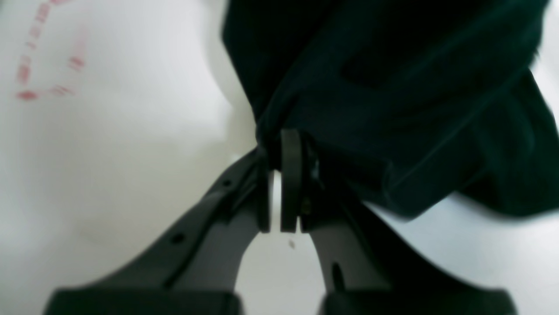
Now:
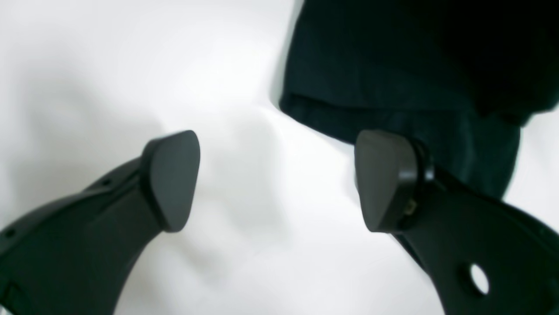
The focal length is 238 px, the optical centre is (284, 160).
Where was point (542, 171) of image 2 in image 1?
out of view
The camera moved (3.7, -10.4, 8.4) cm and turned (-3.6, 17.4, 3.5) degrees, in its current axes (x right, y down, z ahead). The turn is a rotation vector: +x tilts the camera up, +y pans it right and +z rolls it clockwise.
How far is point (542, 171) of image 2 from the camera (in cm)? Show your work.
Match in image 1: out of view, so can't triangulate
Depth by eye ≈ 24.1 cm
